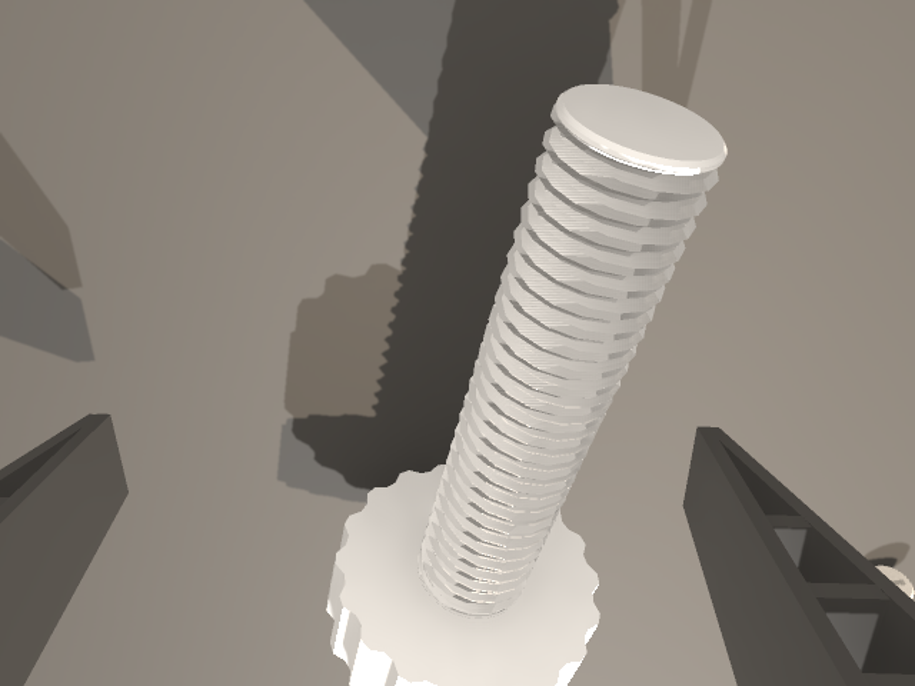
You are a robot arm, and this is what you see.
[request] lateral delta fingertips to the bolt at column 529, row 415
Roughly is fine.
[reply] Just about 2 centimeters to the right.
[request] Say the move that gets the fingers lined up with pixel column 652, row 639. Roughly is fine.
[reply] Move 6 centimeters to the right and 10 centimeters down.
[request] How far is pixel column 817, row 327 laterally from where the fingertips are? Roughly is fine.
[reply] Probably 7 centimeters to the right.
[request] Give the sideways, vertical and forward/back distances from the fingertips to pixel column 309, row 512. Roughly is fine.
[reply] Looks like 2 centimeters to the left, 4 centimeters down and 3 centimeters forward.
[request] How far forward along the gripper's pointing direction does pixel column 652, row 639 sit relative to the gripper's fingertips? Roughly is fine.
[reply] Still 6 centimeters.
